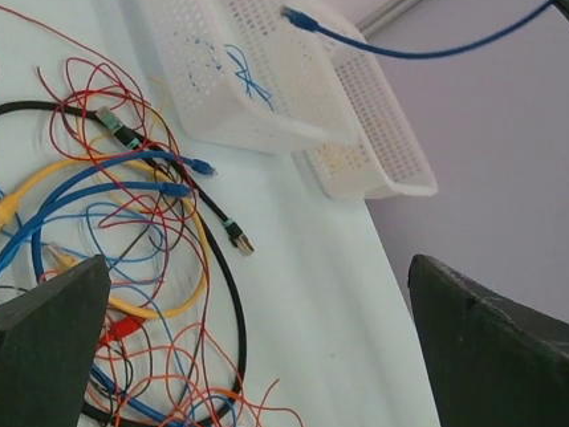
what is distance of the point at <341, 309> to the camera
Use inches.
26.0 inches
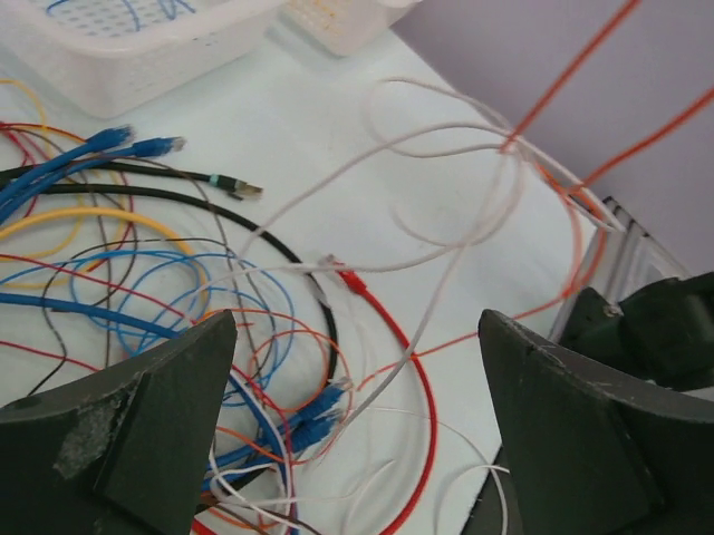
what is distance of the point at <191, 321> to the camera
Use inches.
11.8 inches
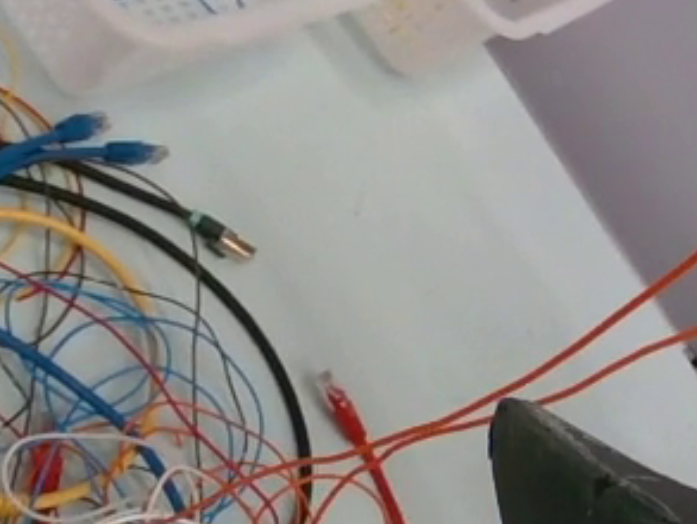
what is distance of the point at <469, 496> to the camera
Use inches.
22.1 inches
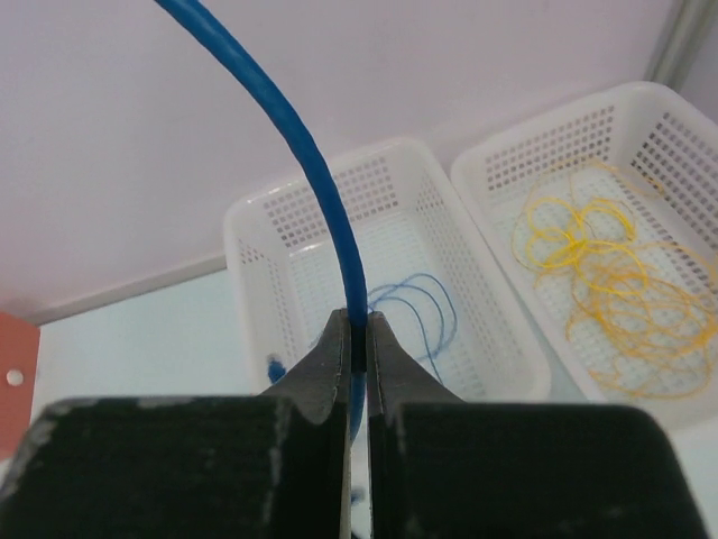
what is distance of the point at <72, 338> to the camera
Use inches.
24.8 inches
